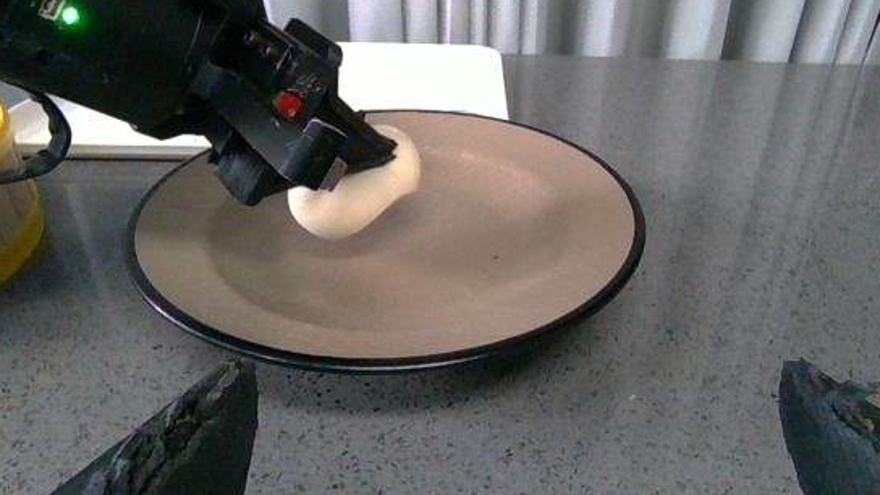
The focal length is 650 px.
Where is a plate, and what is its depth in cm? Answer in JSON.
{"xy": [518, 238], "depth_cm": 31.0}
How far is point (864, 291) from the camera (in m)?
0.316
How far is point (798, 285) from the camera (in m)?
0.321
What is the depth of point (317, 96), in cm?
22.9
